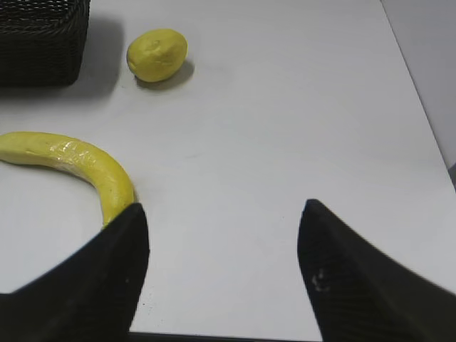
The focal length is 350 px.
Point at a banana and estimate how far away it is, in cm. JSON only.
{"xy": [75, 167], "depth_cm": 37.5}
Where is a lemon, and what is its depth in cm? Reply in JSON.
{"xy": [157, 54], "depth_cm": 46.8}
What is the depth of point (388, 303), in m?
0.067
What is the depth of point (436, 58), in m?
0.492
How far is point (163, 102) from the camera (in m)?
0.486
